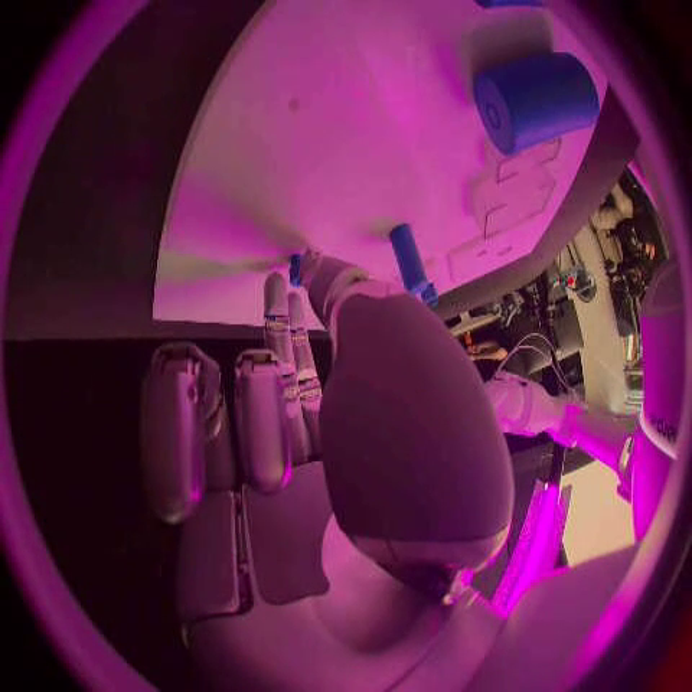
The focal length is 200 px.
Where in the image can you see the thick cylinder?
(537, 98)

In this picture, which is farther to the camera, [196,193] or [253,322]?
[253,322]

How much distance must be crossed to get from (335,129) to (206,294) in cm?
14.0

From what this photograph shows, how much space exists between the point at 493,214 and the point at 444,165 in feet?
0.17

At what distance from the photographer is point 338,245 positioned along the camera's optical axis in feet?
0.46

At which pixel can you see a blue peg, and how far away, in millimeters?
(407, 263), 115 millimeters

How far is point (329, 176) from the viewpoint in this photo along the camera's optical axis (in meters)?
0.09

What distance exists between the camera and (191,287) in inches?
4.80

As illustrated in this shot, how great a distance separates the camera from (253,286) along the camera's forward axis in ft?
0.50

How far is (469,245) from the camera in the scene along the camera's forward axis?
17.6 centimetres

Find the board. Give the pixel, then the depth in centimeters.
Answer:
(361, 130), 6.6 centimeters

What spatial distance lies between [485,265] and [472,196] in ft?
0.58

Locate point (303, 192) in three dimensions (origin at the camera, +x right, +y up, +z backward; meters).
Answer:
(-0.020, 0.064, -0.089)

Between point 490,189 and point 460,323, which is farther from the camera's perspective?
point 460,323

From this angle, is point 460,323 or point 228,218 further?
point 460,323

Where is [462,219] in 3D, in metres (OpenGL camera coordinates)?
(0.106, 0.088, -0.139)

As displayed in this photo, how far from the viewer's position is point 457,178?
0.10m

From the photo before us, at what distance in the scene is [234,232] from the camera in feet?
0.31

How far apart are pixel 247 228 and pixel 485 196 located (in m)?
0.16

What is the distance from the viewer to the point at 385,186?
99 mm
